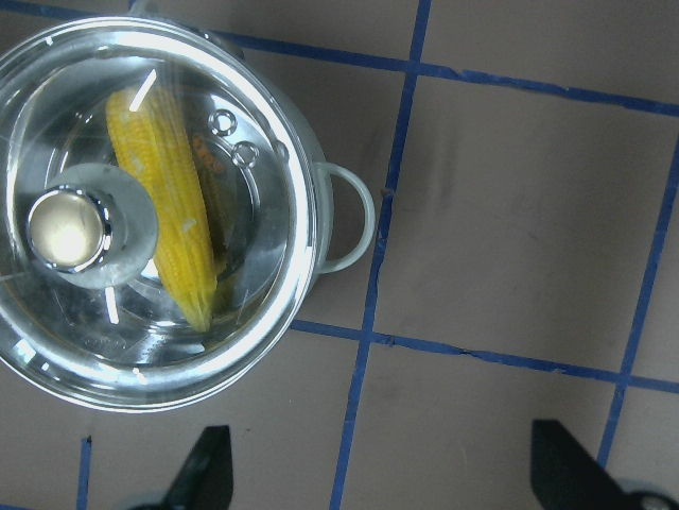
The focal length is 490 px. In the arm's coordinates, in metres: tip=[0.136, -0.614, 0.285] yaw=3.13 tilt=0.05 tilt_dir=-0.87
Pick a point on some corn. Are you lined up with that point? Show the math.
Corn: pixel (150, 138)
Where the gripper would land: (366, 295)
Offset right in the image ≈ -0.148 m
Offset up in the image ≈ 0.127 m
Image right, in the arm's axes = (cos(yaw), sin(yaw)) = (cos(3.13), sin(3.13)) = (-1.000, 0.012)
Image up, in the arm's axes = (-sin(yaw), cos(yaw)) = (-0.012, -1.000)
Move = offset right · image right + offset up · image up = -0.148 · (-1.000, 0.012) + 0.127 · (-0.012, -1.000) = (0.146, -0.129) m
Goal = tip + move = (0.136, -0.614) + (0.146, -0.129) = (0.282, -0.743) m
Distance to move = √(0.146² + (-0.129)²) = 0.195 m
Lined up (within 0.02 m)? 0.195 ≥ 0.02, so no
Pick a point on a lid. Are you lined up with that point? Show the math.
Lid: pixel (175, 307)
Where the gripper would land: (366, 295)
Offset right in the image ≈ -0.151 m
Offset up in the image ≈ 0.003 m
Image right, in the arm's axes = (cos(yaw), sin(yaw)) = (cos(3.13), sin(3.13)) = (-1.000, 0.012)
Image up, in the arm's axes = (-sin(yaw), cos(yaw)) = (-0.012, -1.000)
Move = offset right · image right + offset up · image up = -0.151 · (-1.000, 0.012) + 0.003 · (-0.012, -1.000) = (0.151, -0.005) m
Goal = tip + move = (0.136, -0.614) + (0.151, -0.005) = (0.287, -0.619) m
Distance to move = √(0.151² + (-0.005)²) = 0.151 m
Lined up (within 0.02 m)? 0.151 ≥ 0.02, so no
